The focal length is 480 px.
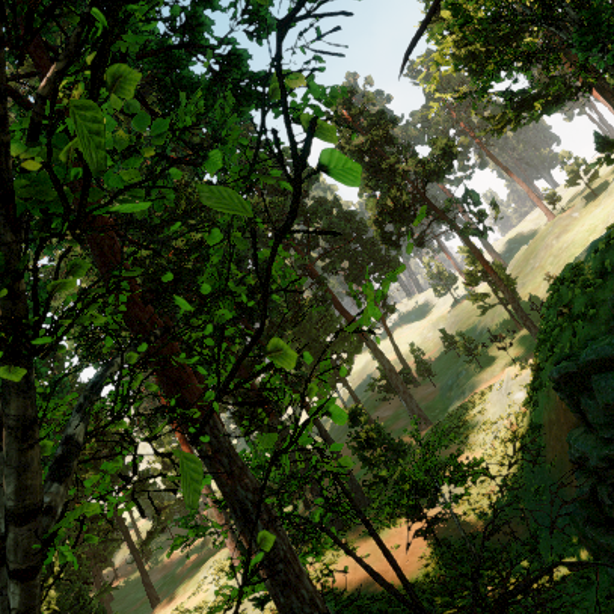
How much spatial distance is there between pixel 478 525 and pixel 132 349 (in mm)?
20231

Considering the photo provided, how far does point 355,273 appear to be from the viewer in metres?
53.2

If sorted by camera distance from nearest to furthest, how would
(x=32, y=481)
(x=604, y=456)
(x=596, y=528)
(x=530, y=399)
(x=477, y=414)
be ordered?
1. (x=32, y=481)
2. (x=604, y=456)
3. (x=596, y=528)
4. (x=530, y=399)
5. (x=477, y=414)

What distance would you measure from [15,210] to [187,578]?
45.0 m

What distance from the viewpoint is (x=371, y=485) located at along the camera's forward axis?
1059 inches

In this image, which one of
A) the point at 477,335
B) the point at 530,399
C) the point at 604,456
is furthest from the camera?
the point at 477,335

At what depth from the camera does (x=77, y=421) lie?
16.8 ft

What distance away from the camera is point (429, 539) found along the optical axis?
910 inches

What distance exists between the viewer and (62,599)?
28294 mm

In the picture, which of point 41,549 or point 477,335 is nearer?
point 41,549

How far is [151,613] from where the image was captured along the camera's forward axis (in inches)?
1445

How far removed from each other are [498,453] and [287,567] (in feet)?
63.5

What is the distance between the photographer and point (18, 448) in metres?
3.10

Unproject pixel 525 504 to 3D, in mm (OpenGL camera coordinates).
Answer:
(8478, -7644, -19988)

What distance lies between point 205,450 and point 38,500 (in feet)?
21.7

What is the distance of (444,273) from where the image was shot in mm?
75465

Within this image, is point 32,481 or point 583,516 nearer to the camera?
point 32,481

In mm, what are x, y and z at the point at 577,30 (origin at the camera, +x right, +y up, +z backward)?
(5833, 6030, -10493)

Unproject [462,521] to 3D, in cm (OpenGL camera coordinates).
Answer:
(696, -962, -2305)

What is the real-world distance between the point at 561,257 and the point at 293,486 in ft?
133

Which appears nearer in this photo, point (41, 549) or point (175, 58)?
point (41, 549)

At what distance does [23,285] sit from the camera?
2.87m

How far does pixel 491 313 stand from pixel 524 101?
29.4 metres
